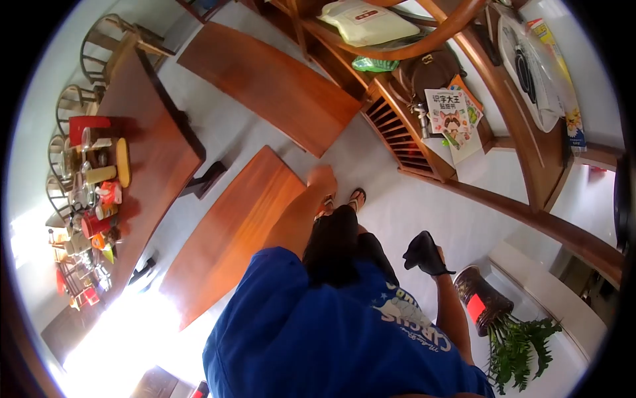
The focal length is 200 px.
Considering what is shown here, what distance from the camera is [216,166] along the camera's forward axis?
127.7 cm

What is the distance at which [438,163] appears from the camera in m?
0.669

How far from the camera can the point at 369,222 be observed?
1365 mm

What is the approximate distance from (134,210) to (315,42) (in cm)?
137.4

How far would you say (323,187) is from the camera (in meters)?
0.572

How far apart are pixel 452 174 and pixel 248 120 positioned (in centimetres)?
121.0

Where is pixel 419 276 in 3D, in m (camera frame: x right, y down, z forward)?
(0.809, 0.608, 1.452)

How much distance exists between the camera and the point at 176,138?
539 millimetres

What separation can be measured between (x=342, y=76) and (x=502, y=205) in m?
1.018

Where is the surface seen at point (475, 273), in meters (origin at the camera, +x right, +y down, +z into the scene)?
(1.363, 0.626, 1.329)

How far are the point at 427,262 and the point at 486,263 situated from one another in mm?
1629

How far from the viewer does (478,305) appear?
1.069 metres

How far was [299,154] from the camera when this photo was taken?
4.329ft

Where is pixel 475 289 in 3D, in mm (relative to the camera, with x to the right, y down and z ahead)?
(1285, 715, 1206)

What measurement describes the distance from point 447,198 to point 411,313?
48.84 inches

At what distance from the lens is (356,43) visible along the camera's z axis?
517 mm

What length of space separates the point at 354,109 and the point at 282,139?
660 mm

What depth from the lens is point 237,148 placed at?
126.0cm
